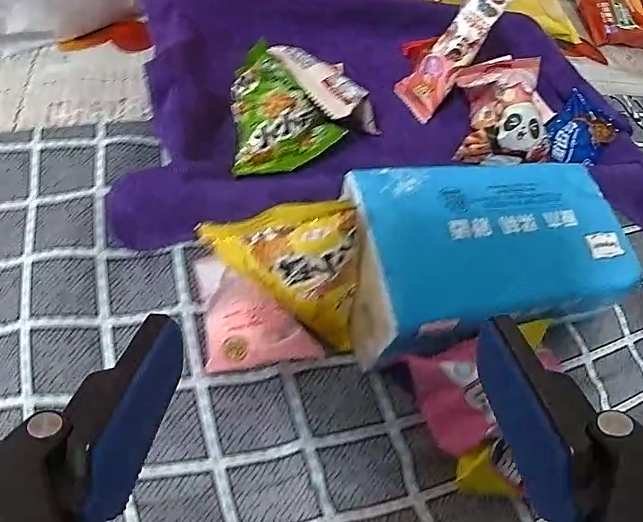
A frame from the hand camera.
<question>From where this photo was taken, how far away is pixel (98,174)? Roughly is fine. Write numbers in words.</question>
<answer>twenty-seven centimetres</answer>
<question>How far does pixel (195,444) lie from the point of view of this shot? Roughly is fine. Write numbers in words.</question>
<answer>twenty-one centimetres</answer>
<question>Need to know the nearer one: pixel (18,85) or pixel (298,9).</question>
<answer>pixel (18,85)</answer>
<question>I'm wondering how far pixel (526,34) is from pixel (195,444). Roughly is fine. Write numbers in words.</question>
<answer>forty-three centimetres</answer>
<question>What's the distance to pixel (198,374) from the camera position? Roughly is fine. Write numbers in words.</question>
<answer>twenty-three centimetres</answer>
